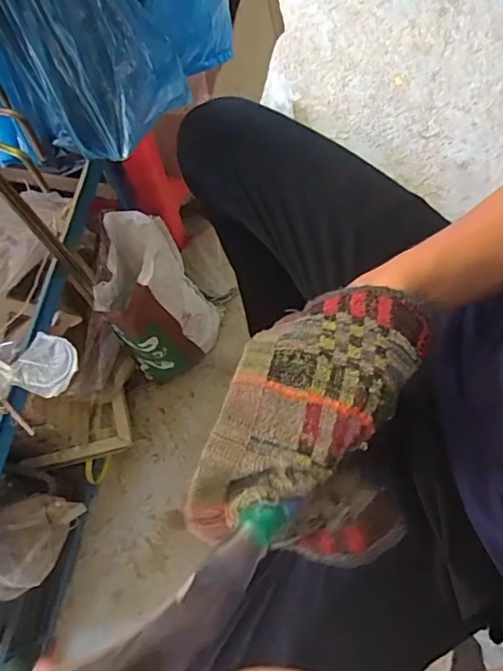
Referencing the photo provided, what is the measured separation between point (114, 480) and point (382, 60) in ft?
3.910

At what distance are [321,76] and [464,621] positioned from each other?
121.8 centimetres

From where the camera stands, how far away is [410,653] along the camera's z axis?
45.7 centimetres

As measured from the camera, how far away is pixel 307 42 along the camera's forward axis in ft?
4.251

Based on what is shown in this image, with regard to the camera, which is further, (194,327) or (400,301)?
(194,327)

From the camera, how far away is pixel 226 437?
0.244 meters

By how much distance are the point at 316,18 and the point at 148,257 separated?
0.925 metres

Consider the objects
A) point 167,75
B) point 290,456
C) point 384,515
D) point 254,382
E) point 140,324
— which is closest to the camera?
point 290,456

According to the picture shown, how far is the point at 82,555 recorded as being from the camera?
98.7 centimetres

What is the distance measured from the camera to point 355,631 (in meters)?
0.452

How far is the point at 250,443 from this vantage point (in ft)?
0.797

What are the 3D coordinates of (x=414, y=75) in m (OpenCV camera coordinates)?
(0.407, -0.650, 1.277)

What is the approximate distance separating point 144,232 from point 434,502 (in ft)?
1.999

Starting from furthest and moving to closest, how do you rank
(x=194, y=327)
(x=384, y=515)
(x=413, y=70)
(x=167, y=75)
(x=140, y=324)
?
(x=413, y=70) > (x=194, y=327) > (x=140, y=324) > (x=167, y=75) > (x=384, y=515)

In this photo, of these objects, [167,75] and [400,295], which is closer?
[400,295]

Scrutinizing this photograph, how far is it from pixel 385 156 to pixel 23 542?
1.092 meters

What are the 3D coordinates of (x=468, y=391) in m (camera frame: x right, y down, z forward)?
(0.173, 0.044, 0.406)

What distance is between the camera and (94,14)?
1.217ft

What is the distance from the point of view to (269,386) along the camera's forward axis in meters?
0.264

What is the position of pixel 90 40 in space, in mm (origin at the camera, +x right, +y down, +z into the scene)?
(-121, -223, 386)

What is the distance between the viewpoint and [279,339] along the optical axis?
11.31 inches

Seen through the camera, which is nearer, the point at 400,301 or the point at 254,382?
the point at 254,382

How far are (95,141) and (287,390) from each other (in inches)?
12.24
